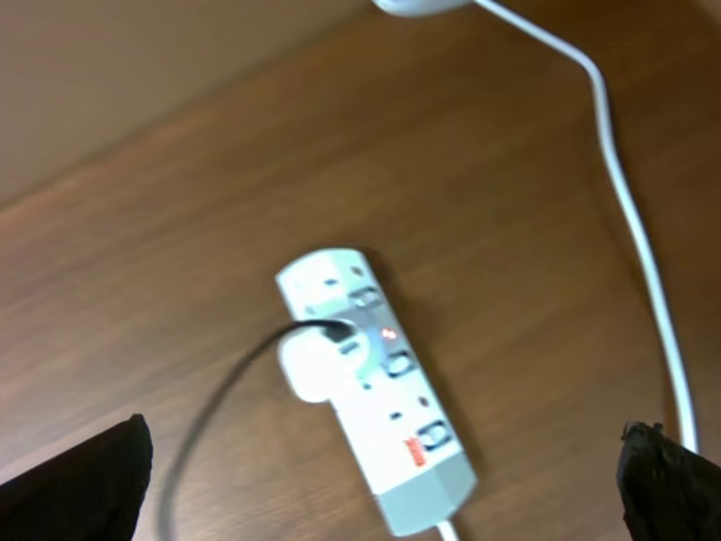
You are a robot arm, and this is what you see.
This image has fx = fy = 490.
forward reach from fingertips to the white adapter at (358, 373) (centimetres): 18.8
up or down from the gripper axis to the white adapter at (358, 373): down
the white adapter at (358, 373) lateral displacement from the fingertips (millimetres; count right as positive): -19
